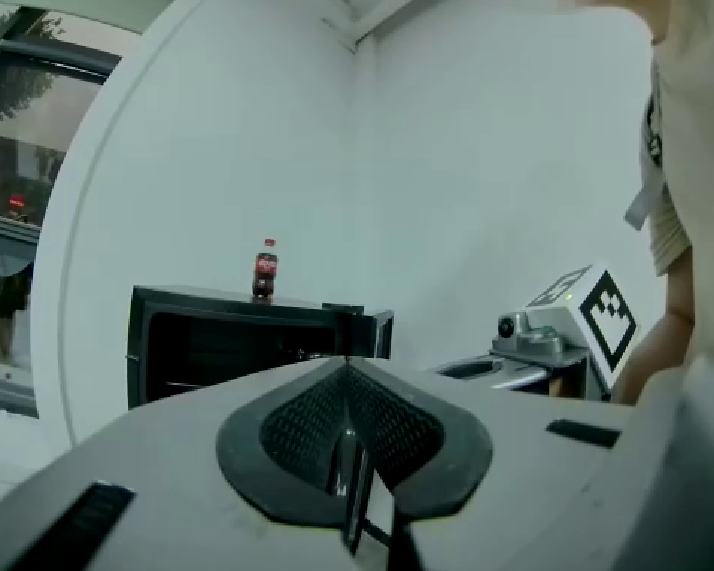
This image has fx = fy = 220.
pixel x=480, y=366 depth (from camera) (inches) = 7
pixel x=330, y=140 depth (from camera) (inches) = 37
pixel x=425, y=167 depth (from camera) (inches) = 30
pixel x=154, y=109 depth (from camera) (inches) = 16
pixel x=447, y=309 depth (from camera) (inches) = 26
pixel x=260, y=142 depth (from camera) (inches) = 27
